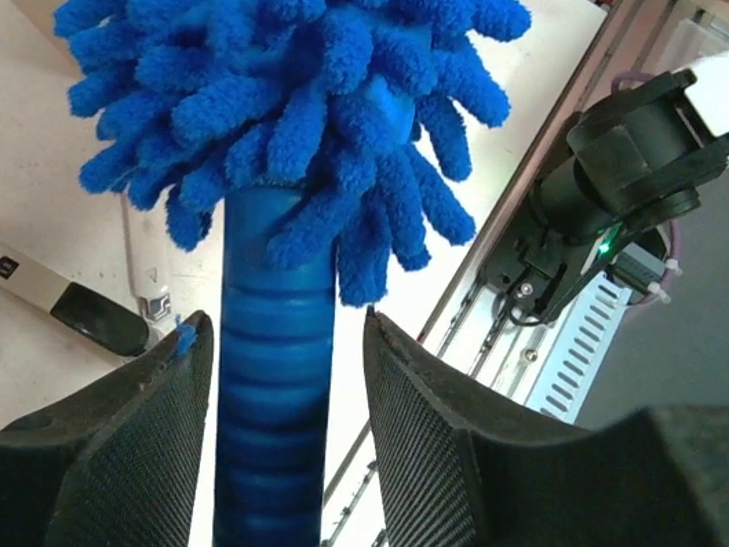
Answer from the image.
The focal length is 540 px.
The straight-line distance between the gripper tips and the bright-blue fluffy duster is 0.074m.
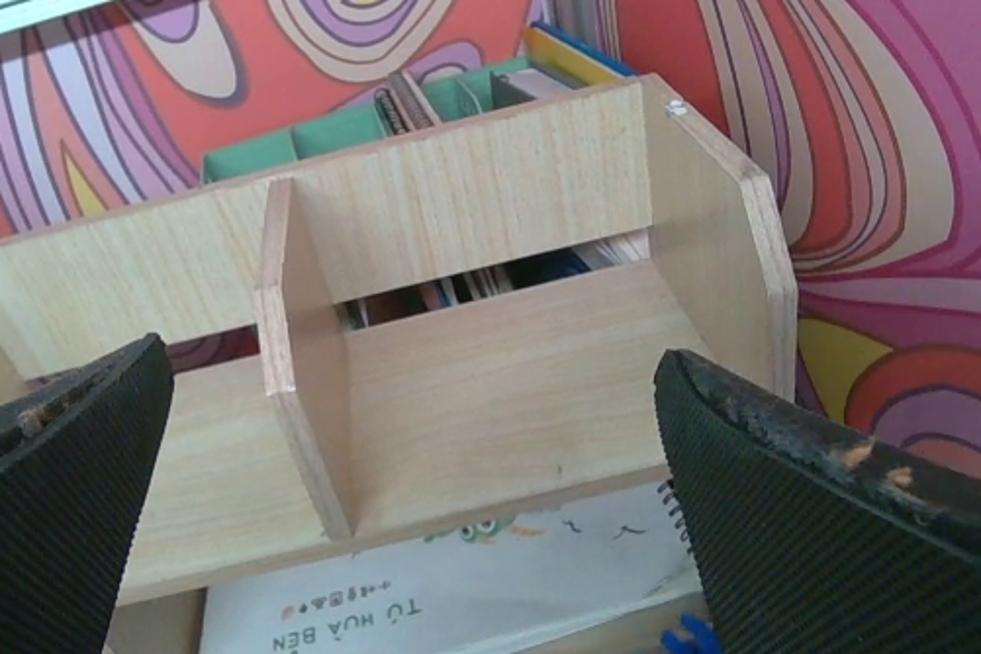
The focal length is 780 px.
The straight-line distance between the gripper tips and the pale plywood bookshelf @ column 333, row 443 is 0.196m.
